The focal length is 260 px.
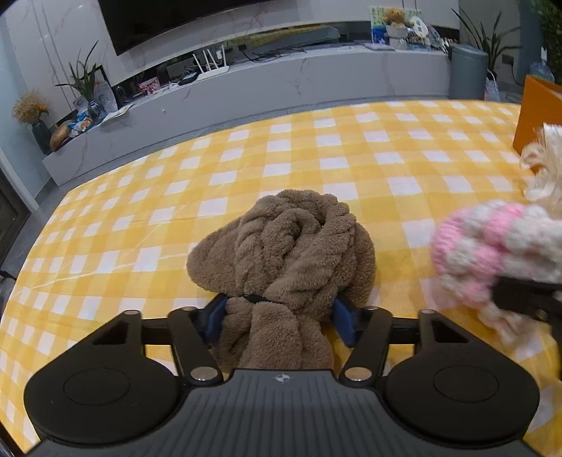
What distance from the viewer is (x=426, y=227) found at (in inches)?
7.80

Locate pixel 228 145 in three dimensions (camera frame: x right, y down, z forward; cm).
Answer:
(-7.5, -12.6, 35.2)

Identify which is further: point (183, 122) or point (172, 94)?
point (183, 122)

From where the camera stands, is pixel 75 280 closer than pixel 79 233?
Yes

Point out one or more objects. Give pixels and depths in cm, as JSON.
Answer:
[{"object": "yellow checked tablecloth", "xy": [315, 148], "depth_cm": 30.4}]

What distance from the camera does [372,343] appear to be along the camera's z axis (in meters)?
0.07

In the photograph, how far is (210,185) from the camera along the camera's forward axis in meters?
0.29

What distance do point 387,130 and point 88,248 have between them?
1.368 feet

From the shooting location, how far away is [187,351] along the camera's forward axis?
7.1 centimetres

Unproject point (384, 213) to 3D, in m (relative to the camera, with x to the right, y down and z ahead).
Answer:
(0.089, -0.018, 0.217)

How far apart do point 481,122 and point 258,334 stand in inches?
17.24

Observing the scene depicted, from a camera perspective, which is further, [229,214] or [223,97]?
[223,97]

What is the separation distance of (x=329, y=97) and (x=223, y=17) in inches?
32.60

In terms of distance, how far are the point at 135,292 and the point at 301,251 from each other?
16.4 cm

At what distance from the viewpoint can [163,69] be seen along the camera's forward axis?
52.81 inches

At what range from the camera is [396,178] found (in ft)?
0.80

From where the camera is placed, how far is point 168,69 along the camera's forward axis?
133.5 centimetres

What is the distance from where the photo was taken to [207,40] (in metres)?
1.24
